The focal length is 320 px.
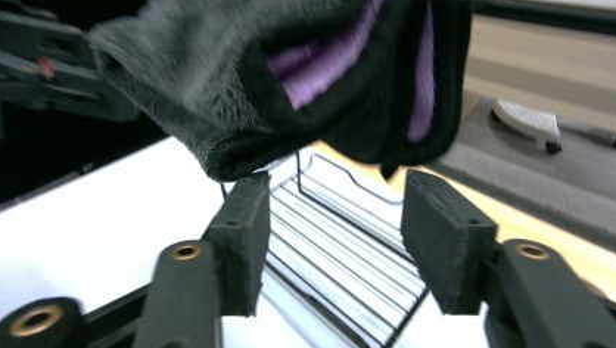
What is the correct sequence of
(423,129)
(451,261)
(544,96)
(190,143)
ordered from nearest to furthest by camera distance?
1. (451,261)
2. (190,143)
3. (423,129)
4. (544,96)

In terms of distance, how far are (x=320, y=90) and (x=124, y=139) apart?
62.55 inches

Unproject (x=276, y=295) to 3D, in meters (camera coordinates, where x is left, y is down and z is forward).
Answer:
(0.030, 0.117, 0.308)

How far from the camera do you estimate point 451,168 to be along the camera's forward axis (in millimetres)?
1430

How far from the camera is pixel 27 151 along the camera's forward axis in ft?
3.90

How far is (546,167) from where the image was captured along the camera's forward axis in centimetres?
141.3

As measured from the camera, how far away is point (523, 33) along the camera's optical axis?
3.584 feet

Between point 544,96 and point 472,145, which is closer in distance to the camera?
point 544,96

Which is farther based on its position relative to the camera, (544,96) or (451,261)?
(544,96)

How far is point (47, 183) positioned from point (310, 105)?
158.1cm

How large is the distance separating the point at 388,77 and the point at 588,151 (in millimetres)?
1870

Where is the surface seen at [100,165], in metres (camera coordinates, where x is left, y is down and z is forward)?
(0.934, -0.037, 1.439)

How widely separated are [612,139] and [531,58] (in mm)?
855

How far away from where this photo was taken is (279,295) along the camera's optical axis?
30.8cm

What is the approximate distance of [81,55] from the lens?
20.6cm

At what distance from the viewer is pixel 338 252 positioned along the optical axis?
1.134 feet

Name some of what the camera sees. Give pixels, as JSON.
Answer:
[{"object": "towel", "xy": [220, 78]}]

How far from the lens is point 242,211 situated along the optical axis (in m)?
0.08
